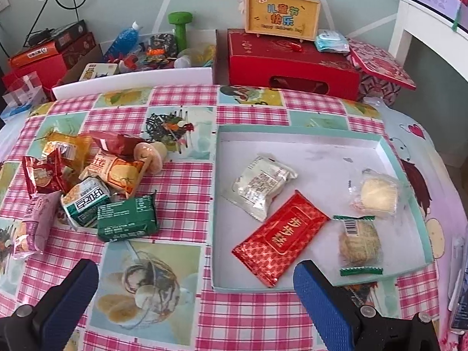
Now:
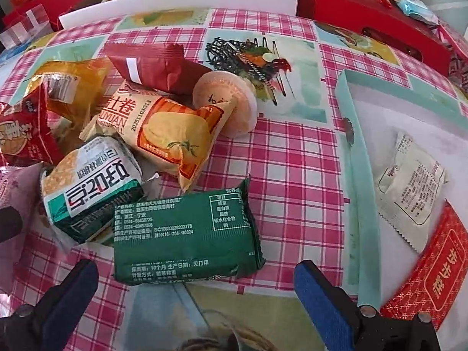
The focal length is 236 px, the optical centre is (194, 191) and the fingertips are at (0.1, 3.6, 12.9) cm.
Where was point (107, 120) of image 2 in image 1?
[93, 169]
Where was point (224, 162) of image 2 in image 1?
[148, 186]
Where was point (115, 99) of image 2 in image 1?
[96, 159]
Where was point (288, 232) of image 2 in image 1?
[177, 215]
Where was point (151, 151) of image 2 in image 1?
[113, 183]
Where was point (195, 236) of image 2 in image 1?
[129, 215]
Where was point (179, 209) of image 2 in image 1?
[123, 205]
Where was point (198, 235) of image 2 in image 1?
[130, 214]
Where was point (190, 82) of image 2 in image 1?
[131, 148]
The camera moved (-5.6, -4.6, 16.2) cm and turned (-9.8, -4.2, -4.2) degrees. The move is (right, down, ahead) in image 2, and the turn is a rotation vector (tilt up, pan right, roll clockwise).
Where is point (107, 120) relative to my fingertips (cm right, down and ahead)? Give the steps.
Match in image 1: (93, 169)
Lens distortion: small
Without the rotation = (93, 169) rotated by (9.8, 4.2, 4.2) degrees = (113, 122)
Disparity in x = 113 - 107 = 6 px, too small to triangulate
Estimated depth ~ 13.9 cm
Right of the camera ~ -5.6 cm
Down from the camera ~ -4.6 cm
From the fingertips = (right, down, depth) - fingertips = (-5.6, -4.6, 13.9) - (0.1, 3.6, 12.9) = (-5.7, -8.2, 1.0) cm
Between the fingers? no
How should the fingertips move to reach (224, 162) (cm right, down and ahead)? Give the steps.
Match in image 1: (148, 186)
Lens distortion: small
Without the rotation = (148, 186) rotated by (9.8, 4.2, 4.2) degrees = (167, 143)
Disparity in x = 167 - 224 = -57 px
Pixels from centre = 167 - 194 = -27 px
Depth = (focal length * move right - pixels from centre * move ahead) / disparity = (236 * (-5.6) - (-27) * 16.2) / (-57) = (-1321.6 - (-437.4)) / (-57) = -884.2 / (-57) = 15.5 cm
Right of the camera = (x - centre x) * depth / focal length = (224 - 194) * 15.5 / 236 = 2.0 cm
Down from the camera = (y - centre y) * depth / focal length = (162 - 191) * 15.5 / 236 = -1.9 cm
From the fingertips = (right, down, depth) - fingertips = (2.0, -1.9, 15.5) - (0.1, 3.6, 12.9) = (1.9, -5.5, 2.6) cm
Between the fingers? no
